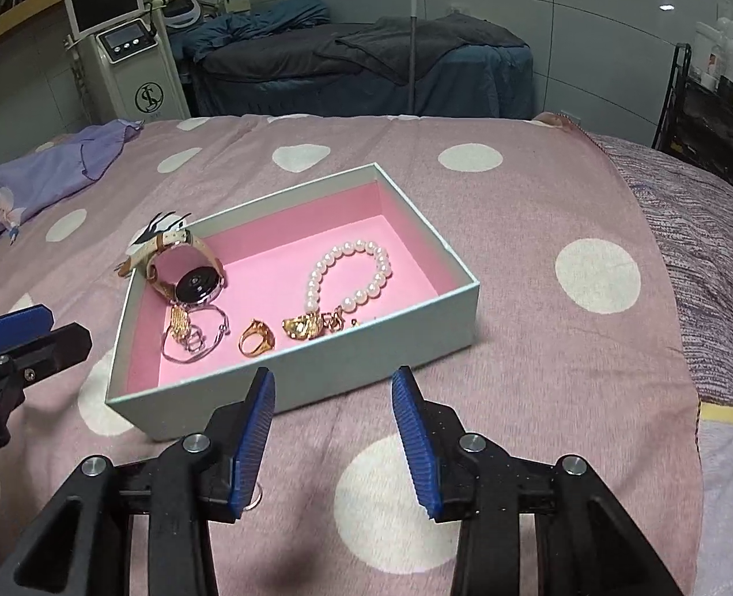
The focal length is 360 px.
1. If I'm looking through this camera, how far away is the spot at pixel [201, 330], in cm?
Estimated at 23.1 centimeters.
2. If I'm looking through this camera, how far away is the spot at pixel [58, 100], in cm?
Estimated at 107.2 centimeters.
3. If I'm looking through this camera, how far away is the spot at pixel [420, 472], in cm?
Estimated at 8.2 centimeters.
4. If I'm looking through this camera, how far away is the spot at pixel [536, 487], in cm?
Estimated at 6.6 centimeters.
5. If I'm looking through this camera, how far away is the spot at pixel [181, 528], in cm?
Estimated at 4.8 centimeters.
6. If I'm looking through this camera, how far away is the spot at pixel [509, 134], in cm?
Estimated at 37.5 centimeters.
